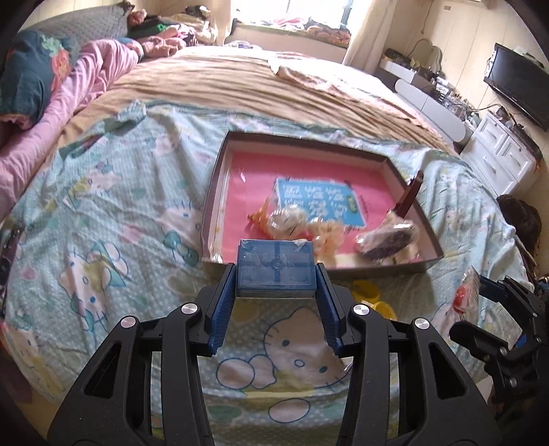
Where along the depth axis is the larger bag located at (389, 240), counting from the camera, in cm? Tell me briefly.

Close to 21.8cm.

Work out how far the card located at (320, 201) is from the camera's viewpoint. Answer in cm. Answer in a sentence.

The depth is 28.7cm.

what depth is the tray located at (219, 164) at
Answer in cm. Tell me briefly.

26.4cm from the camera.

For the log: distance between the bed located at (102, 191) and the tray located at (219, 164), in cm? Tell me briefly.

18.7cm or so.

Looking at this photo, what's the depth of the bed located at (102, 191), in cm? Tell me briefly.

23.5cm.

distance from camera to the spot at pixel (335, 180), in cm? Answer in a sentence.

I'd say 32.6cm.

